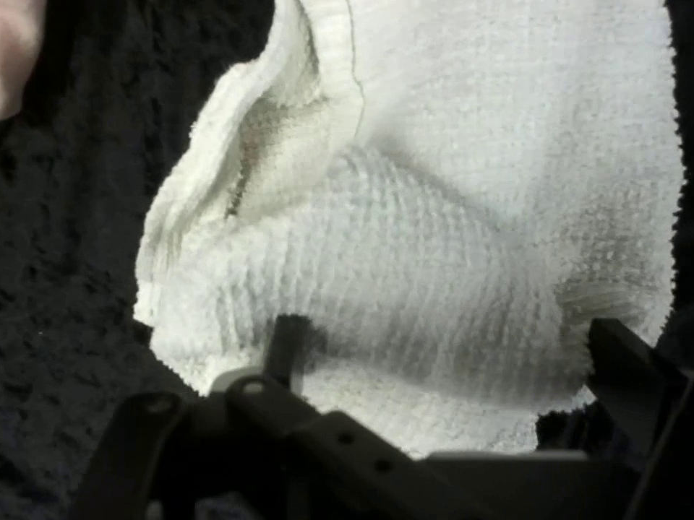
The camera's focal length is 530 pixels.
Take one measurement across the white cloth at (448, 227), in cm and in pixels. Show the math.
Physical size ≈ 17.1 cm
Edge pixels: (145, 227), (671, 227)
Size in pixels = 671 - 145 = 526 px
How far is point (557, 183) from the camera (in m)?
0.158
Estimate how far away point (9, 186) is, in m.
0.237
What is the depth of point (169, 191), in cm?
17.8
